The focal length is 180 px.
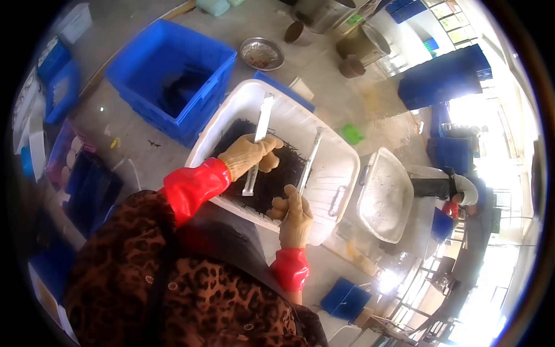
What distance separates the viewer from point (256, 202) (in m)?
0.961

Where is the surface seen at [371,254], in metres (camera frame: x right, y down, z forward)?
(1.069, 0.822, 1.624)

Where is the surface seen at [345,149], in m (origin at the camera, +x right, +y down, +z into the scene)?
(0.352, -0.152, 0.819)

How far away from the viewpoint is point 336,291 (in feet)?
4.550

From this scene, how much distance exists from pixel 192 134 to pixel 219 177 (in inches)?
23.96

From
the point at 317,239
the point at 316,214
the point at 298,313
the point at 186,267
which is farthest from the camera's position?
the point at 316,214

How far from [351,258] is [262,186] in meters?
1.252

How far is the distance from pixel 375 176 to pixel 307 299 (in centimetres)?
135.9

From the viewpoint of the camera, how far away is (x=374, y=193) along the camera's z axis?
1182 mm

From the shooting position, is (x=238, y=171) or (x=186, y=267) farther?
(x=238, y=171)

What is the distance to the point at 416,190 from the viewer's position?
4.246 ft

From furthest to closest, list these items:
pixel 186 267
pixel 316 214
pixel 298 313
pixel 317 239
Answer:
pixel 316 214 > pixel 317 239 > pixel 298 313 > pixel 186 267

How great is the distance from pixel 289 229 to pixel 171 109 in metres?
0.819

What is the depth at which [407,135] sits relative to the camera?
6.754 feet

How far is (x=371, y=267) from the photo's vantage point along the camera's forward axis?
1.614 meters

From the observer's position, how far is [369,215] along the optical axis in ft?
3.828

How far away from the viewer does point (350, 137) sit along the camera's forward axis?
1369 mm

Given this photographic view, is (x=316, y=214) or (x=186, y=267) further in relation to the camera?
(x=316, y=214)

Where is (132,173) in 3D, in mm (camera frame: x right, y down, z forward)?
(-992, -48, 957)

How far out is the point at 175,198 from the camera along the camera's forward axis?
30.2 centimetres

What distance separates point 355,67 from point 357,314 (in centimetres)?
260.3

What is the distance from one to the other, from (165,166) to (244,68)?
1012 millimetres
